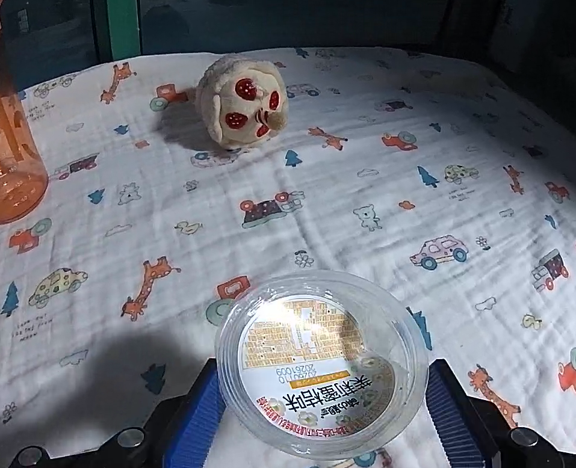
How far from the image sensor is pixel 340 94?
1.496ft

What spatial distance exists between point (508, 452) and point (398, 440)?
0.127 metres

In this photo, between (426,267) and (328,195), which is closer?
(426,267)

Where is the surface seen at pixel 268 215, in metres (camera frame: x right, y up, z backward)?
(-0.015, 0.015, -0.288)

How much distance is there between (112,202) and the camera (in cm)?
29.2

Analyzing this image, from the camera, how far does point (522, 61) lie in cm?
57.8

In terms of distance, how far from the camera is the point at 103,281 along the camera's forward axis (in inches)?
9.28

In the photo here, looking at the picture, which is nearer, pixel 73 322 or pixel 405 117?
pixel 73 322

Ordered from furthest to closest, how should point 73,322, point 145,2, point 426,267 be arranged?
1. point 145,2
2. point 426,267
3. point 73,322

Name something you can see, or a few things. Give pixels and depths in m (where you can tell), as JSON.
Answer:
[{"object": "patterned cloth", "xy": [386, 200], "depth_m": 0.309}, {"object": "plush toy", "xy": [244, 109], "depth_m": 0.306}, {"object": "clear plastic cup", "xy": [322, 392]}]

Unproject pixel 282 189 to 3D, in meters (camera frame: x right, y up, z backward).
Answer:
(-0.005, 0.037, -0.309)

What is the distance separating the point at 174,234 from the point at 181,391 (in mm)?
121

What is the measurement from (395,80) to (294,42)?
158 mm

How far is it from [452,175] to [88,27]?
1.409 feet

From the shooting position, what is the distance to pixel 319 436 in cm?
10.3

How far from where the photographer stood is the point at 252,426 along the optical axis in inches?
4.02

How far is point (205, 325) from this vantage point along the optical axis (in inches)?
8.58

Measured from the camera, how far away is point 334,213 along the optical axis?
29.2 centimetres
